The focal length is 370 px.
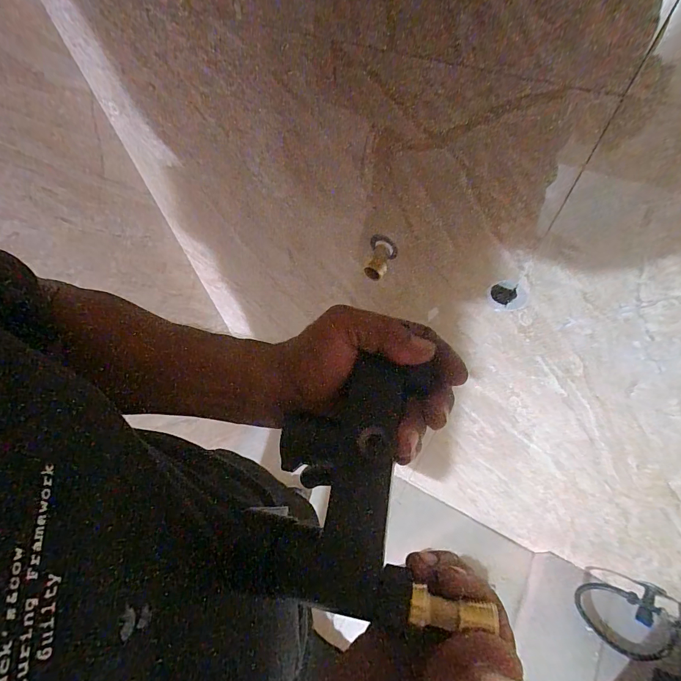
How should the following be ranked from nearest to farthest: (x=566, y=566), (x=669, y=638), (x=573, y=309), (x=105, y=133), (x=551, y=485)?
(x=573, y=309), (x=105, y=133), (x=551, y=485), (x=669, y=638), (x=566, y=566)

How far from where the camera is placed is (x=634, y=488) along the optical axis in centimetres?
55.8

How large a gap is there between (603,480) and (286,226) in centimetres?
61.8

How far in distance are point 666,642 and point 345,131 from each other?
51.76 inches

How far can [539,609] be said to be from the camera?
1044 mm

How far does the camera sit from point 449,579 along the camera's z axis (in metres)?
0.198

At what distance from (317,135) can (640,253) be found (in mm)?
296

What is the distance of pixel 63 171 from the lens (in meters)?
0.476

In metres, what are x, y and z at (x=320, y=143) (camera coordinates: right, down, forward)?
(-0.020, -0.194, 0.368)

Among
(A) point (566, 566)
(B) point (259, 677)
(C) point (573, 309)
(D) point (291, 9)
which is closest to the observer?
(D) point (291, 9)

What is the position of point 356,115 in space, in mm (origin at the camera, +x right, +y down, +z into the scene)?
(13, -194, 321)

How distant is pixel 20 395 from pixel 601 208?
17.27 inches

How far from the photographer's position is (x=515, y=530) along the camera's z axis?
1.066 meters

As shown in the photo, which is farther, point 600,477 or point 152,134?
point 600,477

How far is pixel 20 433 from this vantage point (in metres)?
0.254

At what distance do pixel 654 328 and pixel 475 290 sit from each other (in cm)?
16.0

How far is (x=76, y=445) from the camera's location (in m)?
0.272

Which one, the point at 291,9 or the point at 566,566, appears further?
the point at 566,566

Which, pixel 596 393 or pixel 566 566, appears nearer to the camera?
pixel 596 393

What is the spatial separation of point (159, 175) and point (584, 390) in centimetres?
63.6

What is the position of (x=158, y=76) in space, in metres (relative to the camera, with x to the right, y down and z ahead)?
(-0.194, -0.281, 0.397)

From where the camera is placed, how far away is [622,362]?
1.258 feet

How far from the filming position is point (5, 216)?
44.7 centimetres
